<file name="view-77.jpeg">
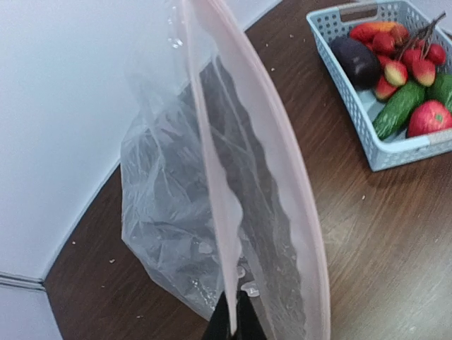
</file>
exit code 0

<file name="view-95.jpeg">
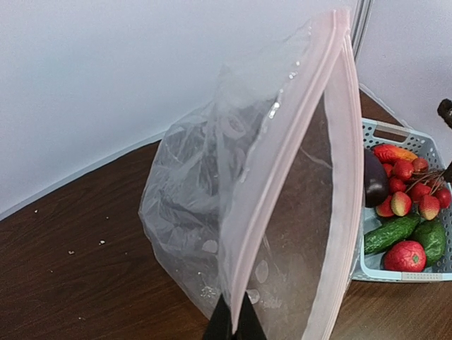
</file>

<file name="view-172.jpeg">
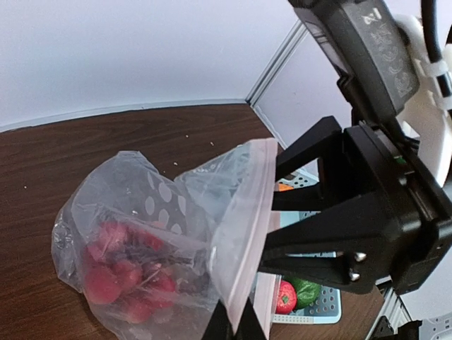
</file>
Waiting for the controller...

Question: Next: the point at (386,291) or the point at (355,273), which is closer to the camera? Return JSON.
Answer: {"answer": "point at (355,273)"}

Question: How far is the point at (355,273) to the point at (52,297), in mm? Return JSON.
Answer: {"answer_mm": 337}

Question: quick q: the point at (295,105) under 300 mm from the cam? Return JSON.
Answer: {"answer": false}

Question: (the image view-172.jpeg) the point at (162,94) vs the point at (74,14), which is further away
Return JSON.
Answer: {"answer": "point at (162,94)"}

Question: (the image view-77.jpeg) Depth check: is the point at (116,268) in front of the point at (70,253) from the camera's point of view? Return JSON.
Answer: {"answer": true}

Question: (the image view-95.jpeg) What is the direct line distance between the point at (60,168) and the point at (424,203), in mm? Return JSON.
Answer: {"answer_mm": 709}

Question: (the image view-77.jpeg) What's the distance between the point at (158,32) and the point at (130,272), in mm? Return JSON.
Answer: {"answer_mm": 471}

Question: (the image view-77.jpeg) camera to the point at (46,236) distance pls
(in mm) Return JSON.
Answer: {"answer_mm": 466}

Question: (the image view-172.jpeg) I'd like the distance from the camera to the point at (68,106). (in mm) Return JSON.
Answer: {"answer_mm": 391}

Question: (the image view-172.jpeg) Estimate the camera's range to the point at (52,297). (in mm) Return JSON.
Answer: {"answer_mm": 223}

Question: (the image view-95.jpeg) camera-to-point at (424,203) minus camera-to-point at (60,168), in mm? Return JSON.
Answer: {"answer_mm": -149}

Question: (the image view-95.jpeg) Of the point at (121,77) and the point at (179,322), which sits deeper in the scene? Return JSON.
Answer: {"answer": "point at (121,77)"}

